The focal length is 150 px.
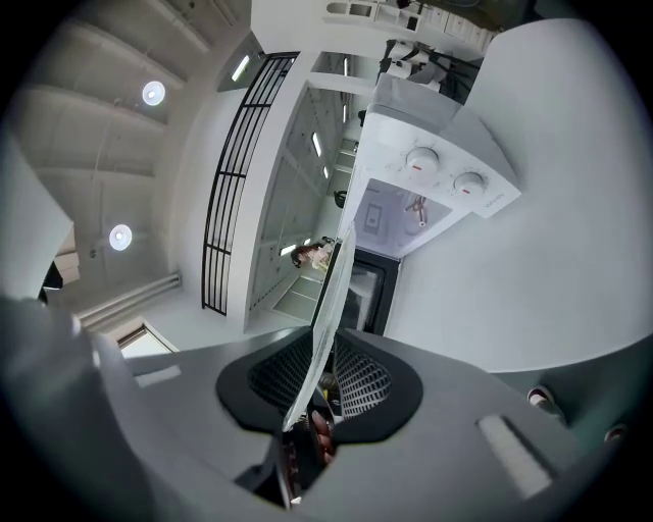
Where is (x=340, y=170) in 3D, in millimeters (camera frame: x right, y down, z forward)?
(370, -2681, 4425)

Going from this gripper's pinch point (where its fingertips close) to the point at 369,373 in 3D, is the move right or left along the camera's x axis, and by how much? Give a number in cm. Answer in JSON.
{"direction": "right", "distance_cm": 2.9}

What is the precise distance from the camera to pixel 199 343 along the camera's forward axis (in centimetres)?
217.7

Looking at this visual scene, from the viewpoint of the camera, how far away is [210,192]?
2102mm

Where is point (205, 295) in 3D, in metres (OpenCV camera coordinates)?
(-2.578, 0.814, 2.672)

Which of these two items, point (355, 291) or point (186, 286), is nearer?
point (355, 291)

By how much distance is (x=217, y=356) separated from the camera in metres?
0.06

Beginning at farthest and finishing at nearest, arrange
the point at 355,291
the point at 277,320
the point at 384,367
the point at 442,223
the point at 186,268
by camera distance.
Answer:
1. the point at 277,320
2. the point at 186,268
3. the point at 355,291
4. the point at 442,223
5. the point at 384,367

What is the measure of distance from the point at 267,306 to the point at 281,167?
302.5 centimetres

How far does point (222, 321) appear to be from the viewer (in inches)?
105.87

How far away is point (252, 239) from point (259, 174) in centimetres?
104.1

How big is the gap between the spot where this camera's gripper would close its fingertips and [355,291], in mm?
448

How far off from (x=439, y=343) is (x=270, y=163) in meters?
2.73

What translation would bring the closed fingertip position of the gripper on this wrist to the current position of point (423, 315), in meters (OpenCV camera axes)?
(0.256, 0.101, 0.242)

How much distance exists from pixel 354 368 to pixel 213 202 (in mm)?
3113

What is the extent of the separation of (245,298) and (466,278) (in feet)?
9.85

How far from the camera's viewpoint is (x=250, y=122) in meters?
1.95

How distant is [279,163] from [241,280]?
6.924 feet

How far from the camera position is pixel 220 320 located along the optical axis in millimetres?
2683

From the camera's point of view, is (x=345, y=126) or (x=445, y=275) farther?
(x=345, y=126)

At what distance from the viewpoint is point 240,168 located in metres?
2.17

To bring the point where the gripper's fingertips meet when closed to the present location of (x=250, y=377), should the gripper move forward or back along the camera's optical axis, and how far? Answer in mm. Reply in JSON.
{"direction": "back", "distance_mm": 55}

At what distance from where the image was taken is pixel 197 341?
2.19 m

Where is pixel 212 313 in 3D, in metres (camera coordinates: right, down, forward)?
(-2.478, 1.225, 2.725)

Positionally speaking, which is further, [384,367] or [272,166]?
[272,166]

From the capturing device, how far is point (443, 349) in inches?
9.48

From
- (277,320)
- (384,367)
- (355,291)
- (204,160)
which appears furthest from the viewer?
(277,320)
